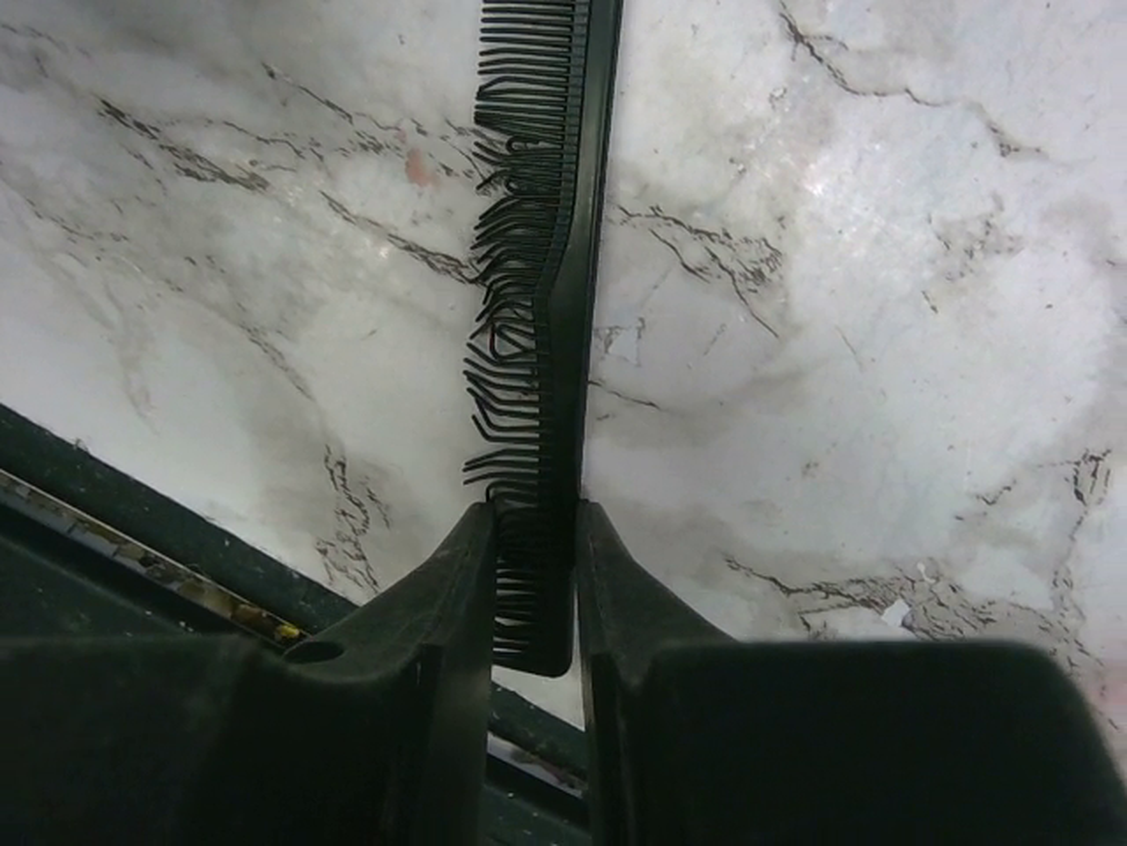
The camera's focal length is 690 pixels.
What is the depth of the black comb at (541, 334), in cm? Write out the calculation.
Actual span ≈ 2.3 cm
Opposite edges: (474, 329), (589, 338)
Span in the image = √((589 - 474)² + (338 - 329)²) = 115 px
Depth = focal length × actual span / span in the image = 690 × 2.3 / 115 = 13.8 cm
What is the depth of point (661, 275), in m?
0.13
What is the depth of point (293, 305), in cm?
13.4
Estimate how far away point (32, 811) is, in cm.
2.9
